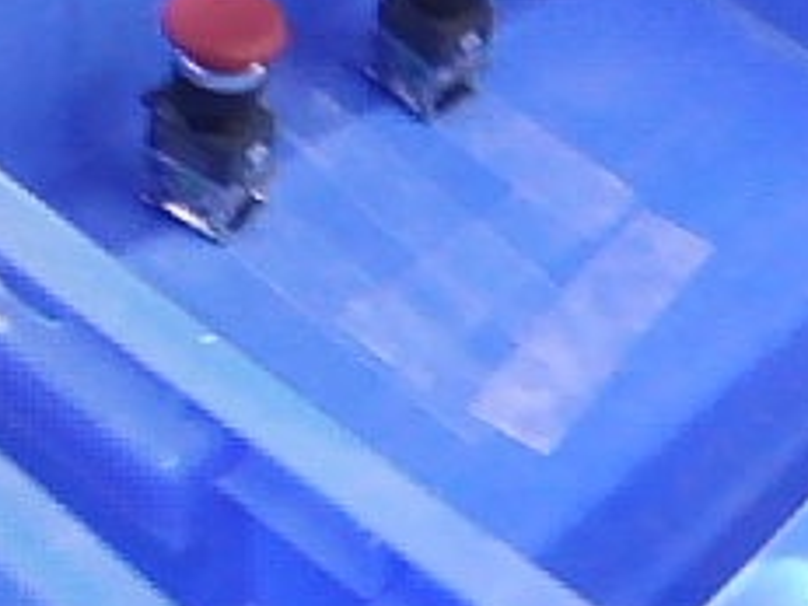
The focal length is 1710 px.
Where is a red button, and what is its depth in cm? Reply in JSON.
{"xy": [225, 26], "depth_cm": 52.7}
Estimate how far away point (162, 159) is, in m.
0.564
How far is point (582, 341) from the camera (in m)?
0.586
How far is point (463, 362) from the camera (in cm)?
57.1
